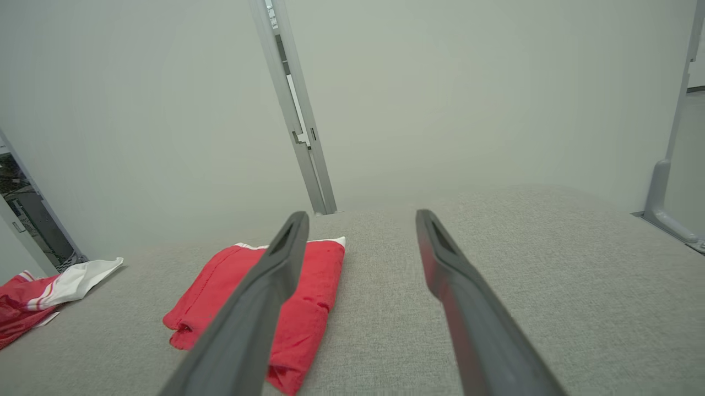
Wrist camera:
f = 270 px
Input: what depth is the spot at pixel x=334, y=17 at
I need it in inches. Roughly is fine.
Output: 26
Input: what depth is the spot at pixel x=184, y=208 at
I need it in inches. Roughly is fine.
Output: 35
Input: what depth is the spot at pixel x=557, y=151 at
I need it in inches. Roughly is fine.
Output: 29
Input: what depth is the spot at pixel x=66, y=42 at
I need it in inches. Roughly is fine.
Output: 28
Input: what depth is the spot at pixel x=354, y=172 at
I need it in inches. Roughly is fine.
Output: 32
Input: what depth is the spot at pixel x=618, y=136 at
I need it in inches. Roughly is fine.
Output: 28
